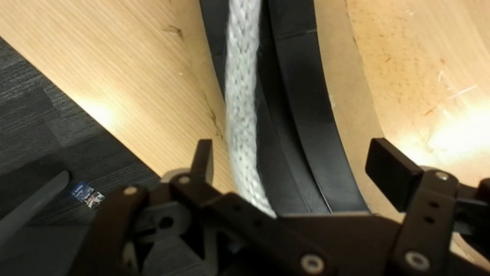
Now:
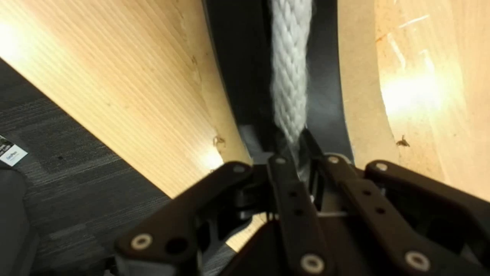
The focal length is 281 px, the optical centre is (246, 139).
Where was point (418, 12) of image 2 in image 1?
[465, 84]
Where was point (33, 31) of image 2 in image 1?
[160, 137]
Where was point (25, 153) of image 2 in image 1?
hidden
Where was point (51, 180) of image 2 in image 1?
hidden
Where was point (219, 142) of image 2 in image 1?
moved
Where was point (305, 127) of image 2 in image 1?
moved
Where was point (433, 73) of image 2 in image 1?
out of view
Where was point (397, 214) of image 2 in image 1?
on the gripper
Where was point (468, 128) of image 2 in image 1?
out of view
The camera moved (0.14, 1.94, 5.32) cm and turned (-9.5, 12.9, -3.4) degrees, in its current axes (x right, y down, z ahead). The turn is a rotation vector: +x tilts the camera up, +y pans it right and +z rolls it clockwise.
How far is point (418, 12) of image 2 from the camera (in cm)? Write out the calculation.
In image 1: (465, 84)
Lens distortion: small
Corrected for the turn = (465, 84) rotated by (9.5, -12.9, 3.4) degrees = (387, 55)
Disparity in y = 55 - 12 = 43 px
Pixels from centre = 55 - 139 = -84 px
Depth = (focal length * move down - pixels from centre * move ahead) / disparity = (281 * 1.94 - (-84) * 5.32) / 43 = (545.14 - (-446.88)) / 43 = 992.02 / 43 = 23.1 cm
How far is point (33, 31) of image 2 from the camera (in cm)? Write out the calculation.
In image 1: (160, 137)
Lens distortion: small
Corrected for the turn = (160, 137) rotated by (9.5, -12.9, 3.4) degrees = (84, 79)
Disparity in x = 84 - 33 = 51 px
Pixels from centre = 84 - 246 = -162 px
Depth = (focal length * move right - pixels from centre * move ahead) / disparity = (281 * 0.14 - (-162) * 5.32) / 51 = (39.34 - (-861.84)) / 51 = 901.18 / 51 = 17.7 cm
